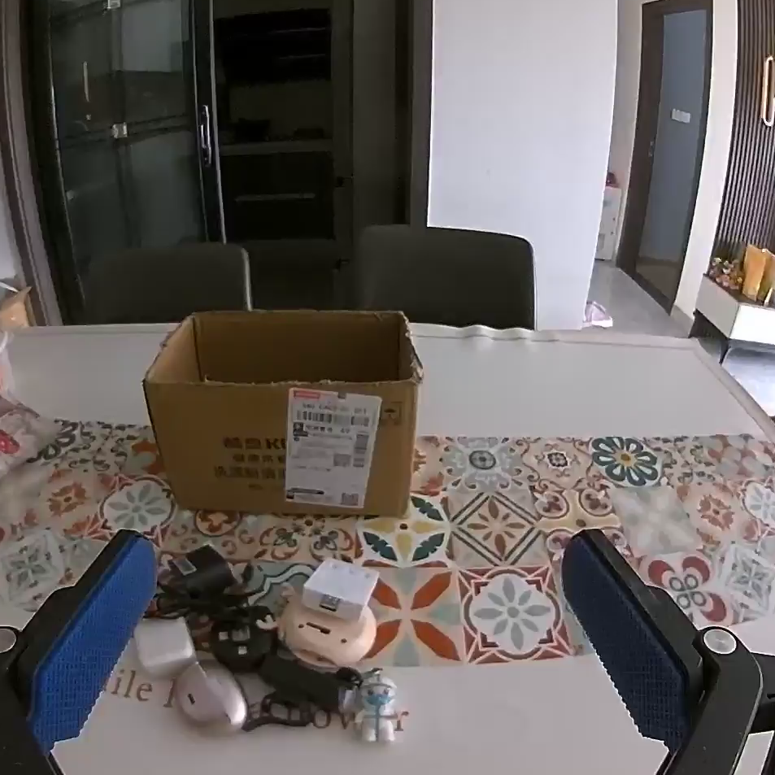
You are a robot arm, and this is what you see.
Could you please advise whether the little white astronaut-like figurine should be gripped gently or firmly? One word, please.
Gently
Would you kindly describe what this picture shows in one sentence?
Two blue-padded gripper fingers reach over a dining table with a patterned runner, where an open cardboard box stands behind a cluster of small items, including black and white electronic accessories and a little figurine, with chairs and a glass sliding door in the background.
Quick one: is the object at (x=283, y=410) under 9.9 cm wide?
no
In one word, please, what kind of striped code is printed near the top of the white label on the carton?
Barcode
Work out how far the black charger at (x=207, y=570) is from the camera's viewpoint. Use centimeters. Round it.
38 cm
